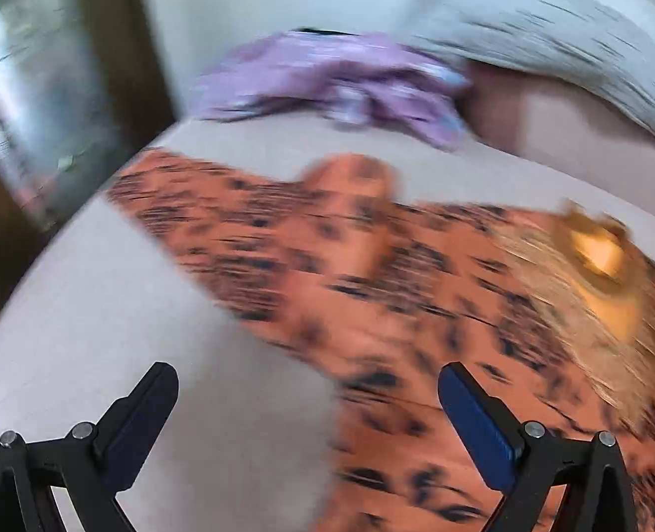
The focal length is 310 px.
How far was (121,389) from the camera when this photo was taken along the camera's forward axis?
0.185 m

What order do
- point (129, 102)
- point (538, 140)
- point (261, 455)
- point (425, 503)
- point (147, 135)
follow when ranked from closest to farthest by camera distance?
point (425, 503)
point (261, 455)
point (538, 140)
point (129, 102)
point (147, 135)

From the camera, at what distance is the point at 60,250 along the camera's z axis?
0.312 m

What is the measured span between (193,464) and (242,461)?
35 millimetres

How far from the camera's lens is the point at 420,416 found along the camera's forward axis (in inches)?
6.31

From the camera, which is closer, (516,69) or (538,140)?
(516,69)

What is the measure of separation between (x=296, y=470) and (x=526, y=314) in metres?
0.194

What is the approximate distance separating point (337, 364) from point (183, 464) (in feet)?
0.409

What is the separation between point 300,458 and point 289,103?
18.82 inches

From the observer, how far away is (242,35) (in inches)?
26.67

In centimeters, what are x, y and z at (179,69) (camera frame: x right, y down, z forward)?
(-46.2, -64.0, 74.6)

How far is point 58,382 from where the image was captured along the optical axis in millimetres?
184

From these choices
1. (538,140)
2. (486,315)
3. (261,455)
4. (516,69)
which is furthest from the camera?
(538,140)

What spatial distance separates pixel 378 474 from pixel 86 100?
2.994ft

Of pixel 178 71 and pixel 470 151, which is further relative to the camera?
pixel 178 71

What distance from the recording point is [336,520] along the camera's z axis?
0.398ft

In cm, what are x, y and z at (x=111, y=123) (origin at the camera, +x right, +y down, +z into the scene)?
(-57.6, -39.7, 60.7)

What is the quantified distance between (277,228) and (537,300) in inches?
8.94

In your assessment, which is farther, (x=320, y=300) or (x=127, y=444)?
(x=320, y=300)

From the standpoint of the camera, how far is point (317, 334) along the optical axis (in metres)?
0.191

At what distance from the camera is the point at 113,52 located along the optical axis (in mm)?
511

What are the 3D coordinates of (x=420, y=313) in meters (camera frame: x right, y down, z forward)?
(0.060, 0.031, 0.190)

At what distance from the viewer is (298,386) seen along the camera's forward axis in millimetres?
190
